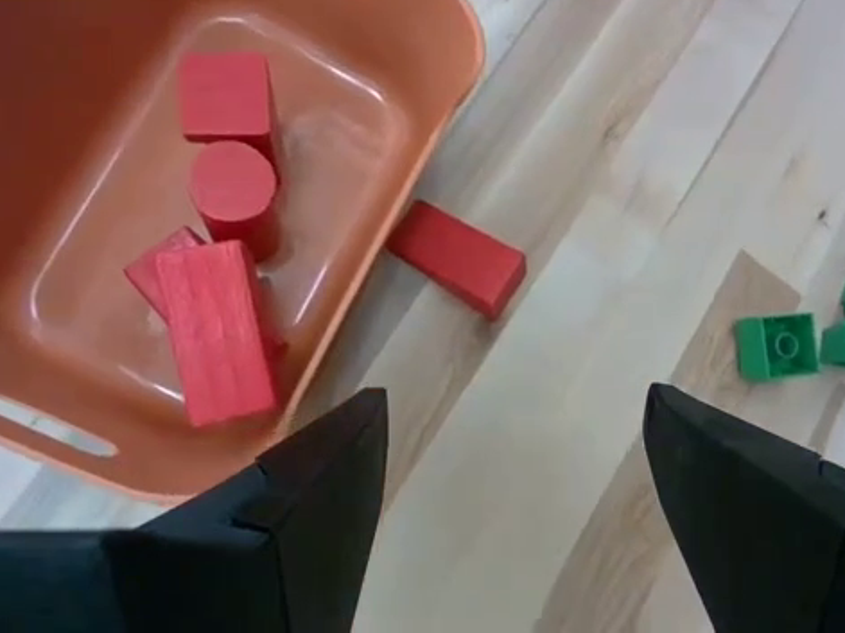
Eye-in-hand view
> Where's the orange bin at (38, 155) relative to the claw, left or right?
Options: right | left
left
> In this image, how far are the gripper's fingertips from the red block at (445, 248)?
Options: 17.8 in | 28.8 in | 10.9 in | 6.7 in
6.7 in
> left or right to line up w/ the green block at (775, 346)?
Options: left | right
right
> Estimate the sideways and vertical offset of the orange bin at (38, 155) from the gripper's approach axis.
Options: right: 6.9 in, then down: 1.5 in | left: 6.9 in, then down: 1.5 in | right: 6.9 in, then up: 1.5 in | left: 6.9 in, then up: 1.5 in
left: 6.9 in, then up: 1.5 in
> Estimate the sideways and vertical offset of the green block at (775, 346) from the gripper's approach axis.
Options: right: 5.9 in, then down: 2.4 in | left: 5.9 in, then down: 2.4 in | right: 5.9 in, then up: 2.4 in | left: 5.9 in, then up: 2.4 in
right: 5.9 in, then down: 2.4 in
